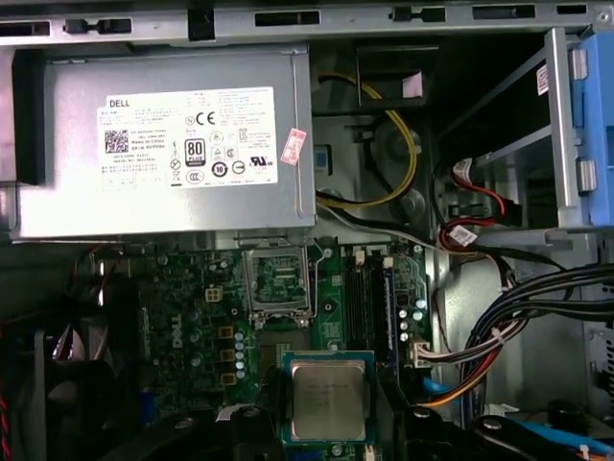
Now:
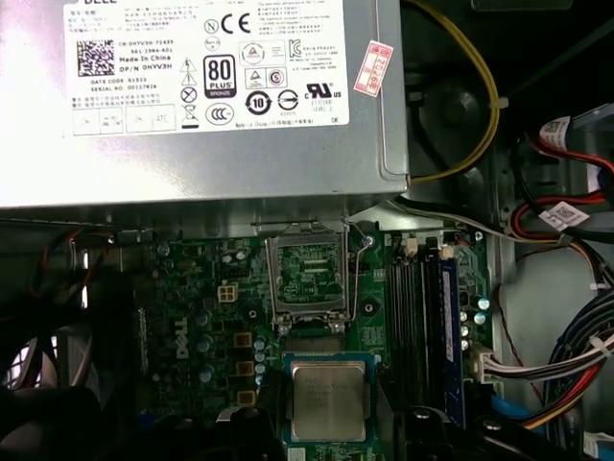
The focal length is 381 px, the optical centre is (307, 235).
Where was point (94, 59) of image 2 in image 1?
[115, 142]
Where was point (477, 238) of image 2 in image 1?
[416, 250]
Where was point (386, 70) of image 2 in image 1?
[301, 147]
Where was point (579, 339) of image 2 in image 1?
[485, 330]
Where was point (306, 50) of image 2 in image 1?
[250, 135]
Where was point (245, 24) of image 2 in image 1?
[211, 119]
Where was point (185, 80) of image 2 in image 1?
[173, 155]
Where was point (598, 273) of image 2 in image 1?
[503, 278]
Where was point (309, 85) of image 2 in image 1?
[252, 158]
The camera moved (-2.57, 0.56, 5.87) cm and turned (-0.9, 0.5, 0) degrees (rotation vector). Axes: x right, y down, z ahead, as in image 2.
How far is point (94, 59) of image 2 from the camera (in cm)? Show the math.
In image 1: (115, 142)
Lens distortion: small
Corrected for the turn = (115, 142) rotated by (0.9, -0.5, 0) degrees = (110, 135)
Shift in y = 135 - 59 = 76 px
Pixels from centre = 135 - 235 = -100 px
Depth = (focal length × move down - pixels from centre × move ahead) / shift = (381 × 0.56 - (-100) × 5.87) / 76 = (213.36 - (-587)) / 76 = 800.36 / 76 = 10.5 cm
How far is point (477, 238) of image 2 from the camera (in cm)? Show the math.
In image 1: (416, 250)
Lens distortion: small
Corrected for the turn = (416, 250) rotated by (0.9, -0.5, 0) degrees = (412, 244)
Shift in x = 412 - 477 = -65 px
Pixels from centre = 412 - 307 = 105 px
Depth = (focal length × move right - pixels from centre × move ahead) / shift = (381 × (-2.57) - 105 × 5.87) / (-65) = (-979.17 - 616.35) / (-65) = -1595.52 / (-65) = 24.5 cm
